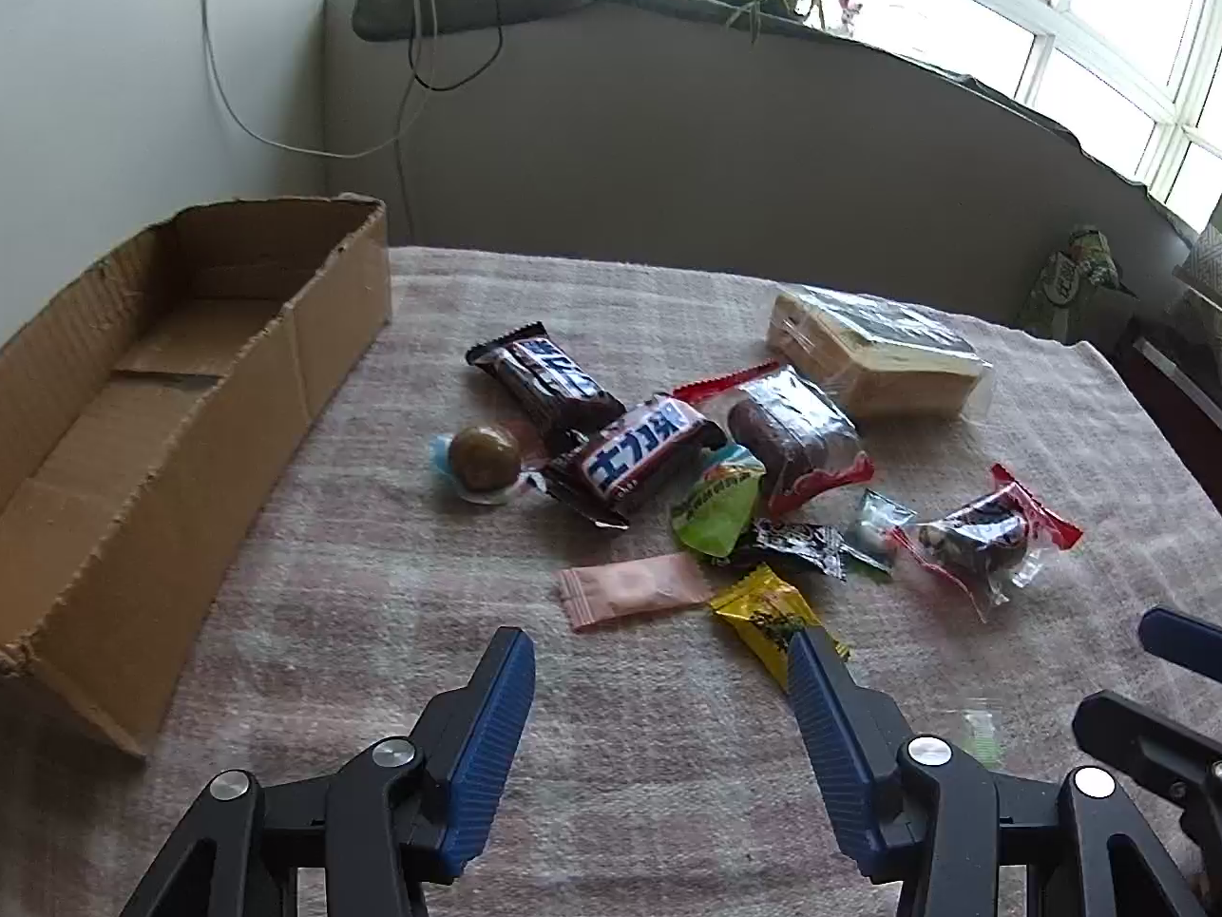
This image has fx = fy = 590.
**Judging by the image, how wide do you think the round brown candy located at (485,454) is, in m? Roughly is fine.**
0.03m.

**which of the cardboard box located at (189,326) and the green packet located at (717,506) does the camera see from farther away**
The cardboard box.

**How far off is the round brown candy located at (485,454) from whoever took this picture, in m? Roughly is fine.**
0.21m.

